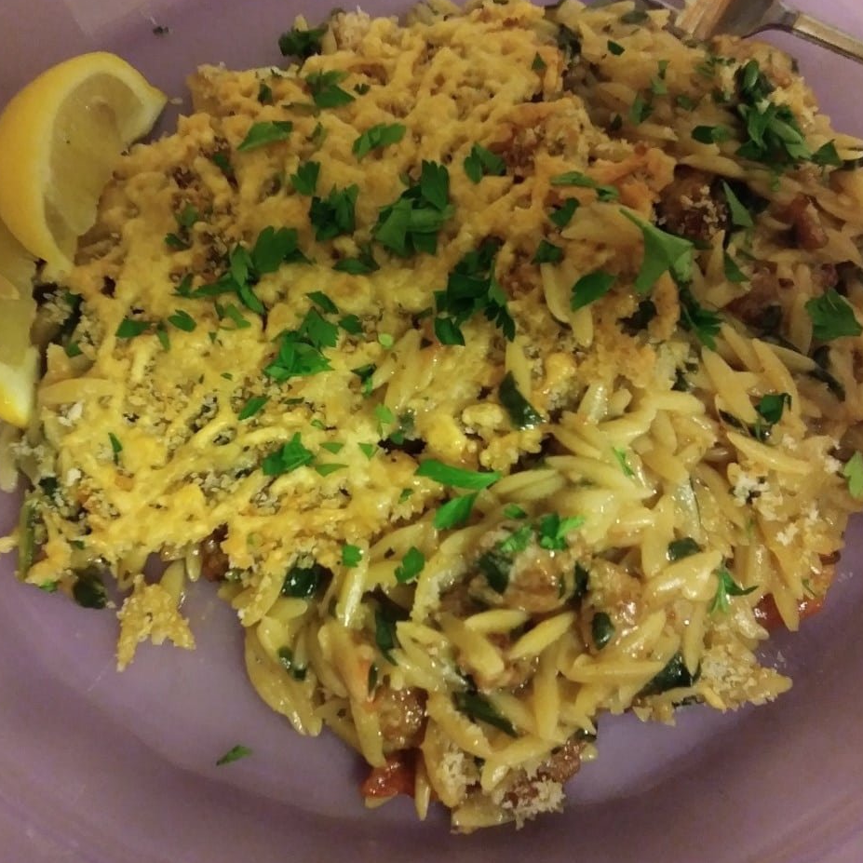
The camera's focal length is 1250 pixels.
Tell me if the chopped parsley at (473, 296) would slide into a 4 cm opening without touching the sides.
Yes
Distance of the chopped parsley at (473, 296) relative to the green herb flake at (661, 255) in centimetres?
3.9 cm
